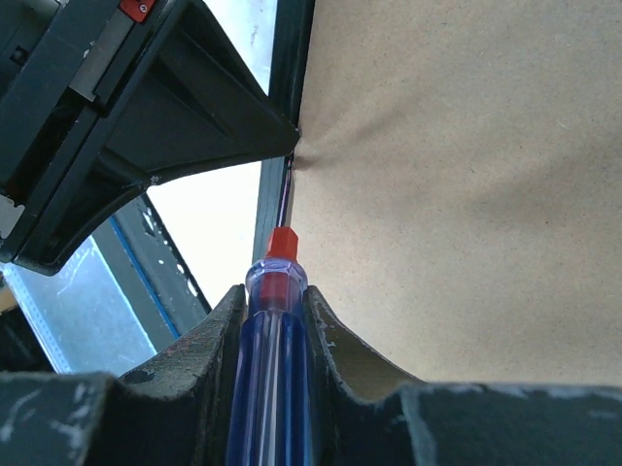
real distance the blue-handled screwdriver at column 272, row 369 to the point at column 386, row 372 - 4.1 cm
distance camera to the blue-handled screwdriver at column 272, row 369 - 10.9 cm
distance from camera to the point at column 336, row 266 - 22.3 cm
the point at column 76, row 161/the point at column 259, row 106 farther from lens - the point at column 259, row 106
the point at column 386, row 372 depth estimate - 7.6 cm
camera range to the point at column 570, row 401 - 3.4 cm
